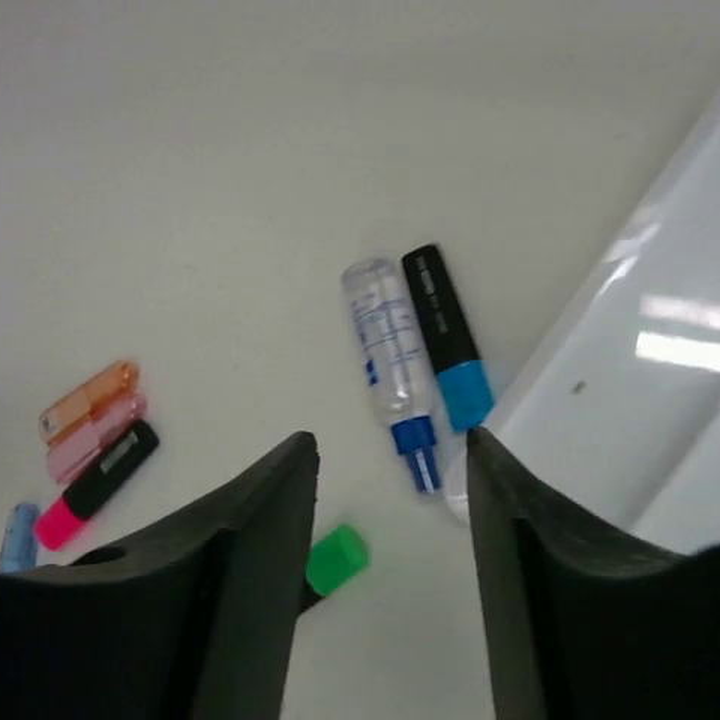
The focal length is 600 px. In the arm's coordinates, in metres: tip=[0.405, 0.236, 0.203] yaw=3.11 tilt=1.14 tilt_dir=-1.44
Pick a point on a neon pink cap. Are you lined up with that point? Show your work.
Neon pink cap: at (57, 524)
Spot straight below the gripper: (516, 473)
Gap right in the picture ≈ -0.299 m
Gap up in the picture ≈ -0.026 m
Picture right, in the arm's axes = (cos(yaw), sin(yaw)) = (cos(3.11), sin(3.11)) = (-1.000, 0.032)
Picture up, in the arm's axes = (-sin(yaw), cos(yaw)) = (-0.032, -1.000)
Move = gap right * picture right + gap up * picture up = -0.299 * (-1.000, 0.032) + (-0.026) * (-0.032, -1.000) = (0.300, 0.016) m
Goal = tip + move = (0.405, 0.236) + (0.300, 0.016) = (0.705, 0.252) m
Distance to move = sqrt(0.300^2 + 0.016^2) = 0.300 m
Lined up (within 0.02 m)? 0.300 >= 0.02, so no
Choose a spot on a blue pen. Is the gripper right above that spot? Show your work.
Blue pen: at (450, 345)
Spot straight below the gripper: (516, 473)
Gap right in the picture ≈ -0.028 m
Gap up in the picture ≈ 0.066 m
Picture right, in the arm's axes = (cos(yaw), sin(yaw)) = (cos(3.11), sin(3.11)) = (-1.000, 0.032)
Picture up, in the arm's axes = (-sin(yaw), cos(yaw)) = (-0.032, -1.000)
Move = gap right * picture right + gap up * picture up = -0.028 * (-1.000, 0.032) + 0.066 * (-0.032, -1.000) = (0.026, -0.067) m
Goal = tip + move = (0.405, 0.236) + (0.026, -0.067) = (0.431, 0.169) m
Distance to move = sqrt(0.026^2 + (-0.067)^2) = 0.072 m
Lined up (within 0.02 m)? 0.072 >= 0.02, so no
